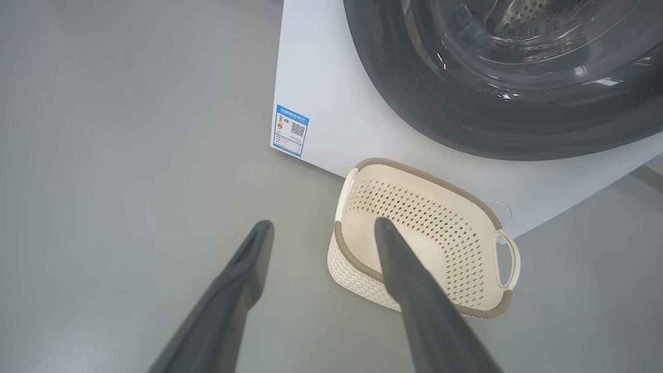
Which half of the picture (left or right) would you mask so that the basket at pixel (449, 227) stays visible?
left
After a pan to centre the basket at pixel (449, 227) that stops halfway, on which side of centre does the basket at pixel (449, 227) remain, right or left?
right
